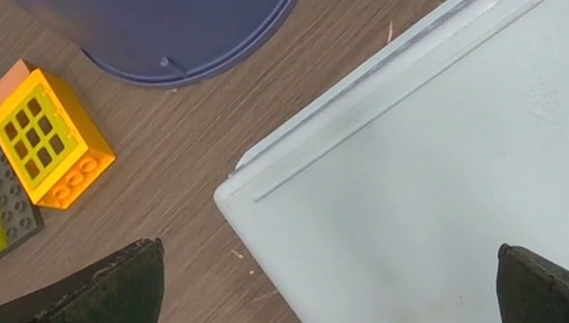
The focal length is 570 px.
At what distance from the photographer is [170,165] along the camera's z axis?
1.479ft

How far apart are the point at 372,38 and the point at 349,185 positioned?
189mm

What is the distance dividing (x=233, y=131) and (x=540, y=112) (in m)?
0.249

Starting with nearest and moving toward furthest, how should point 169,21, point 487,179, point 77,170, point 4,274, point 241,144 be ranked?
point 487,179 < point 169,21 < point 241,144 < point 77,170 < point 4,274

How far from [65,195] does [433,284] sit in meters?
0.329

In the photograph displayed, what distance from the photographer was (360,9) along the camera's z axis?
413 millimetres

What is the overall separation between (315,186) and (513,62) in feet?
0.322

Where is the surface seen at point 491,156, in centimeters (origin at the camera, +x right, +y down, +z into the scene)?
(8.9, -0.2, 23.7)

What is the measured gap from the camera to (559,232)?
238mm

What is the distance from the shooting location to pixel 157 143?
1.510 ft

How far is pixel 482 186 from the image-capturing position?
239mm

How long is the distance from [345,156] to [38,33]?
0.403m

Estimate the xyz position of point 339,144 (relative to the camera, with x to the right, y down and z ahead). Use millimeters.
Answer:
(24, -7, 245)

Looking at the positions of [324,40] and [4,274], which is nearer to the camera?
[324,40]

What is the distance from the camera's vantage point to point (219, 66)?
44.4 centimetres

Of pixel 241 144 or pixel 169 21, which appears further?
pixel 241 144

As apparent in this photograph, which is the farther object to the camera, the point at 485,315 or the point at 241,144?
the point at 241,144

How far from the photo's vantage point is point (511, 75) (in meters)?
0.231

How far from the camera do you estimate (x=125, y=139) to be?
18.67 inches

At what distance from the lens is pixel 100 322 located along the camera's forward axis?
0.369 ft

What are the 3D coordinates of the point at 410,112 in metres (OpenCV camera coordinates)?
(0.054, -0.021, 0.239)

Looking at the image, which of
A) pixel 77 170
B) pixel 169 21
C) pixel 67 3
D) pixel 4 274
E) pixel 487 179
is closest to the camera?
pixel 487 179
